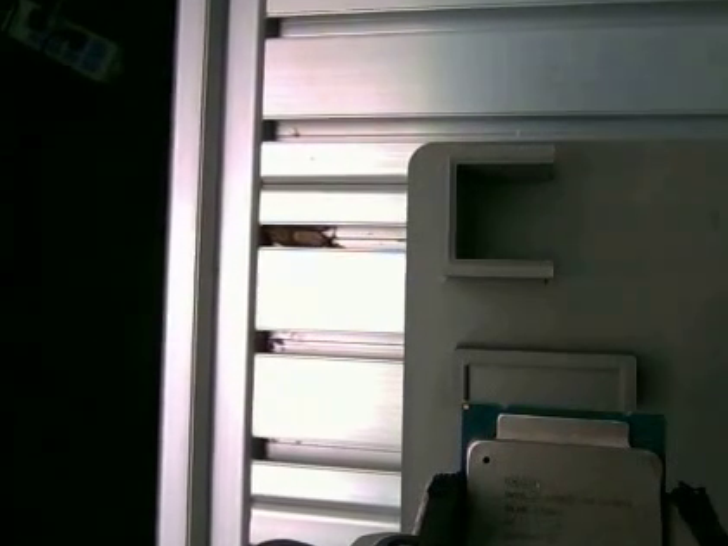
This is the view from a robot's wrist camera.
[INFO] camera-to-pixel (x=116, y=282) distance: 118.5 centimetres
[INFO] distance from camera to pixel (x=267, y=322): 26.1 centimetres
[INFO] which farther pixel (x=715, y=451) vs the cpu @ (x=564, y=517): Pixel (x=715, y=451)
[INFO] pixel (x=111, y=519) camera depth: 118.4 centimetres
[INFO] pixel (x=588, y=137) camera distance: 23.7 centimetres
